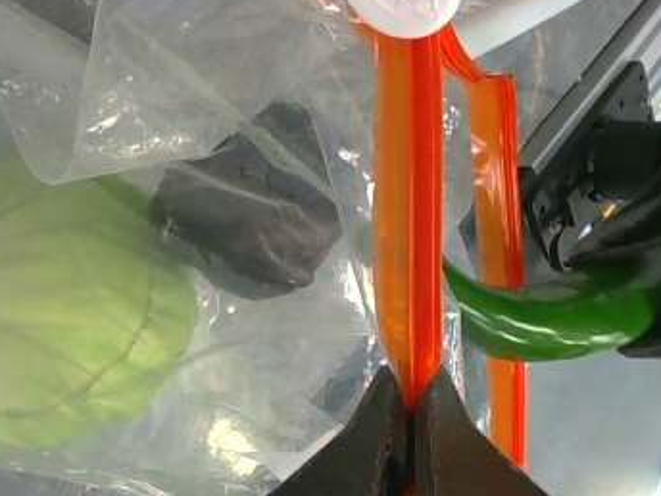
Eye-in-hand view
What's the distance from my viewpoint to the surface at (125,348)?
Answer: 0.234 m
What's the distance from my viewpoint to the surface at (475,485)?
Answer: 0.085 m
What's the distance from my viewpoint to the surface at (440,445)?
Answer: 0.099 m
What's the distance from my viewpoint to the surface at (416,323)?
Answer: 0.131 m
